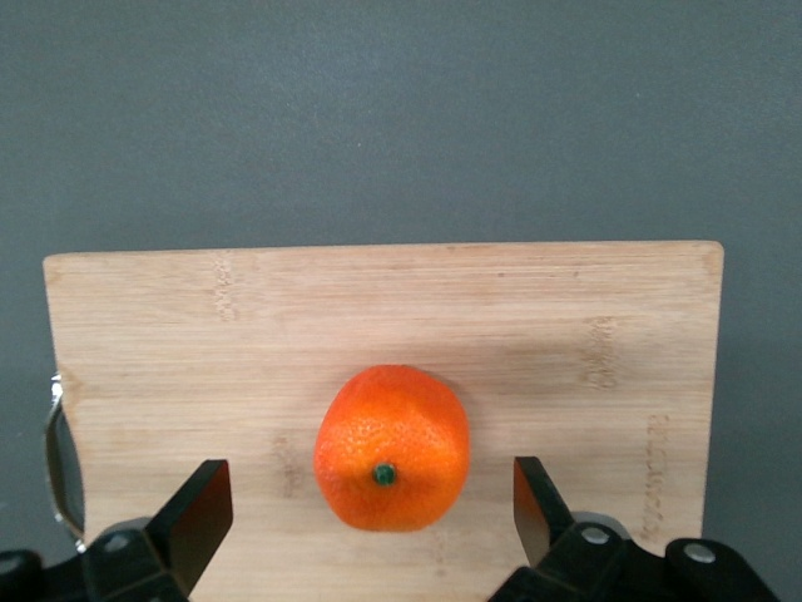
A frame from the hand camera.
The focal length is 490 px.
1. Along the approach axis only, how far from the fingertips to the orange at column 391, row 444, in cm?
2.6 cm.
